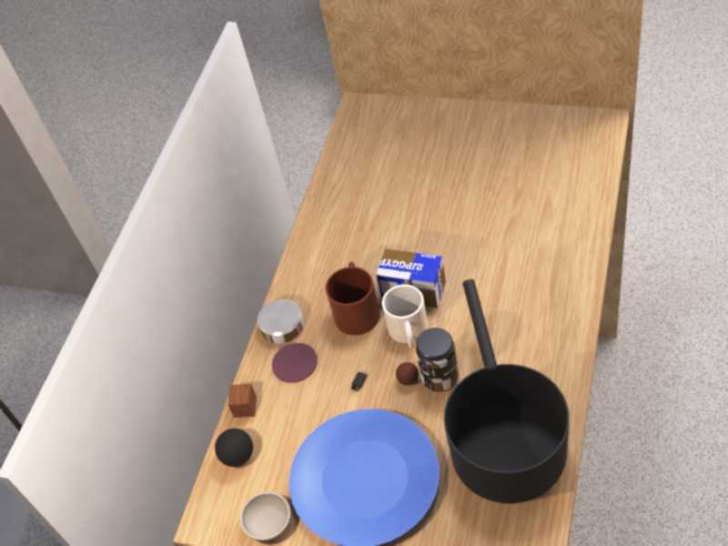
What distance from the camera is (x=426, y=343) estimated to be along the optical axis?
1.736 meters

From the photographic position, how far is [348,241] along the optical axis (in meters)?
2.054

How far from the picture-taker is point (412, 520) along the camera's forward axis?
1.645 metres

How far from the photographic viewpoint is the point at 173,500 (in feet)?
7.323

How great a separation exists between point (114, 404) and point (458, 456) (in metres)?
0.705

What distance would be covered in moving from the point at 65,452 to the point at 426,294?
2.317 ft

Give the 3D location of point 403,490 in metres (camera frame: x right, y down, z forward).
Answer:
(0.066, 0.364, 1.692)

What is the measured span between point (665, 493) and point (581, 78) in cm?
108.2

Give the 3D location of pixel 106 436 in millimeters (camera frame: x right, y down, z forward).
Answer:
(-486, 309, 1918)

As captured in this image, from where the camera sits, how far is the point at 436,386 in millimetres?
1785

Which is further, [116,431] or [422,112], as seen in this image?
[422,112]

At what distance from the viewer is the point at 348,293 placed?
194.3 cm

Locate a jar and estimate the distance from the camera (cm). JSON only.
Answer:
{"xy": [437, 359], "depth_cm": 172.3}

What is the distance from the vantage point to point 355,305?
6.021ft

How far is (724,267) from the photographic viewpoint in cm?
292.8

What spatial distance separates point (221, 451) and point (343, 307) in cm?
33.7

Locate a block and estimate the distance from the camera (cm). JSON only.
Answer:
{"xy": [242, 400], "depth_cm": 180.1}

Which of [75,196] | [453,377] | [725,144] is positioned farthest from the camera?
[725,144]

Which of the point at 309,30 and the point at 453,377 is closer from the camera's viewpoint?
the point at 453,377
